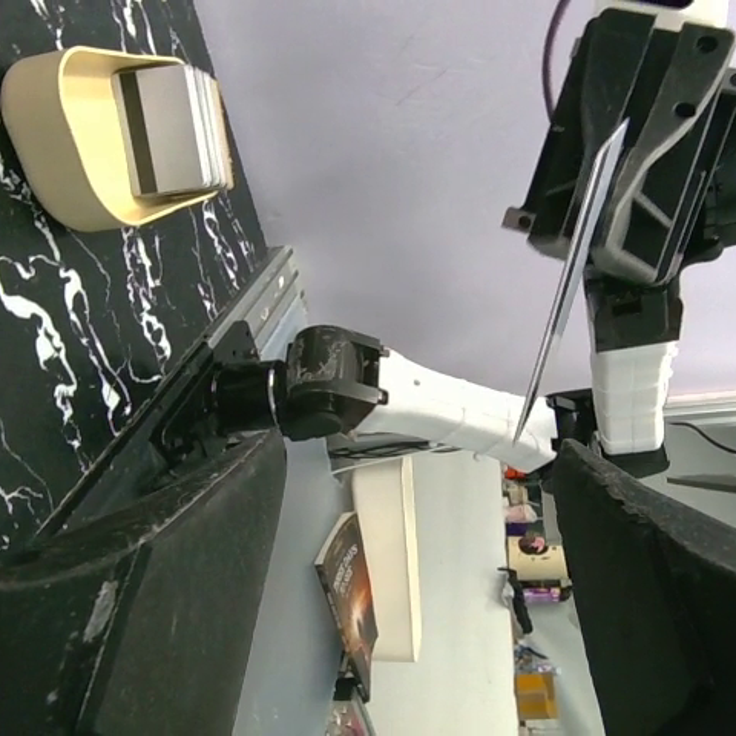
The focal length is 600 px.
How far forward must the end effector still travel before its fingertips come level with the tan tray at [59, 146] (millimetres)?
220 millimetres
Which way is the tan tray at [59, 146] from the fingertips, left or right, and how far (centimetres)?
left: 19.9 centimetres
